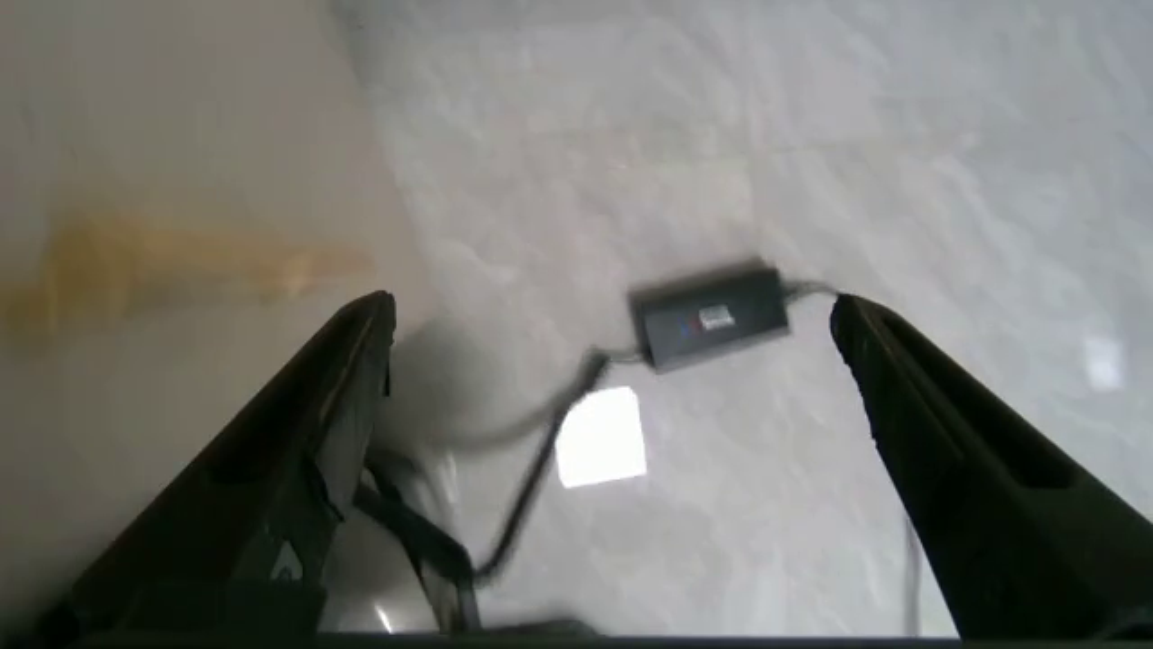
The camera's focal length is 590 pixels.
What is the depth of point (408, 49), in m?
0.743
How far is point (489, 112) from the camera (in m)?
0.767
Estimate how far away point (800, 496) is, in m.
0.855
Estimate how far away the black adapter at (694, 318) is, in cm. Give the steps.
True size ≈ 20.3 cm
Edges: (639, 335), (784, 293)
Apparent size = √((784 − 639)² + (335 − 293)²) = 151 px
Depth = focal length × true size ÷ apparent size = 590 × 20.3 ÷ 151 = 79.3 cm
